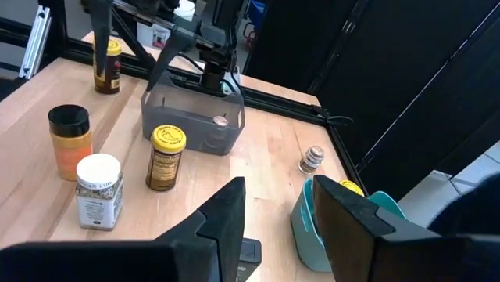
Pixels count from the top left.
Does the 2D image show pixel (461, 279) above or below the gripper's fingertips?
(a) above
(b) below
(b) below
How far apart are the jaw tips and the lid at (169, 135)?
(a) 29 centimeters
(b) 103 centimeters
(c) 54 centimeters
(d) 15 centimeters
(a) 29 centimeters
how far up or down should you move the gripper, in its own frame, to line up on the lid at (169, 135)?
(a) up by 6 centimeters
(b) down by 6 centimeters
(b) down by 6 centimeters
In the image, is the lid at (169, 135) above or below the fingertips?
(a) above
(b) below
(a) above
